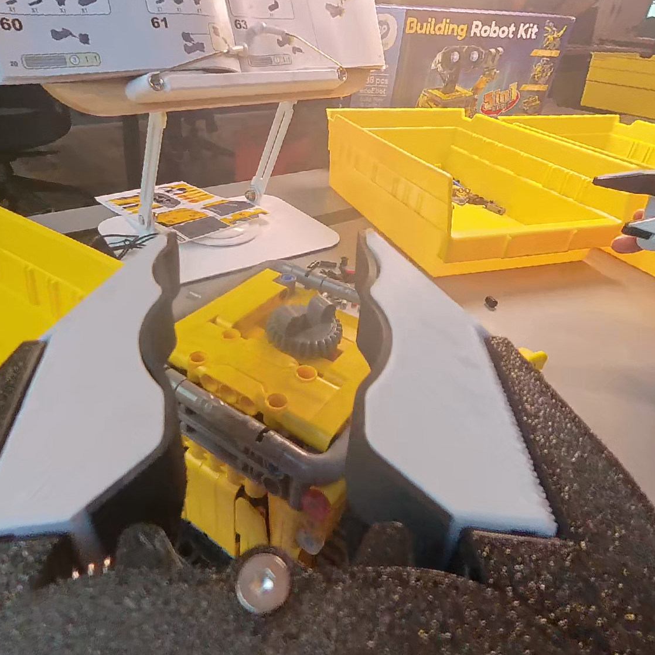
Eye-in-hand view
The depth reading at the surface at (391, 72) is 640 mm.
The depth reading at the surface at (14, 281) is 273 mm.
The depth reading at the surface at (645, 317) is 448 mm.
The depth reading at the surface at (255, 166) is 2468 mm.
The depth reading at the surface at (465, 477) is 73 mm.
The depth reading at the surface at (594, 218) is 512 mm.
